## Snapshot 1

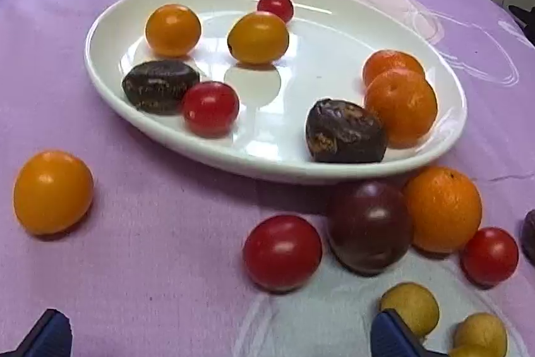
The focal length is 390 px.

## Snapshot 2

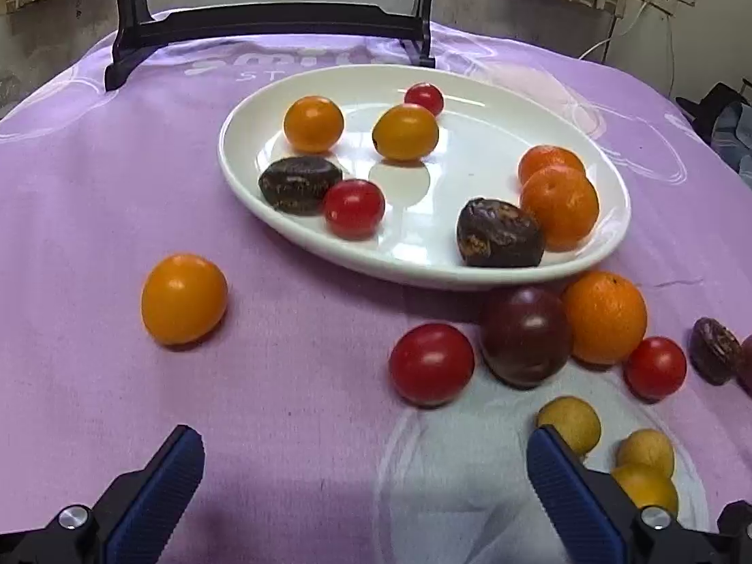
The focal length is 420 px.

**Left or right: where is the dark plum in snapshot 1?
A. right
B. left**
A

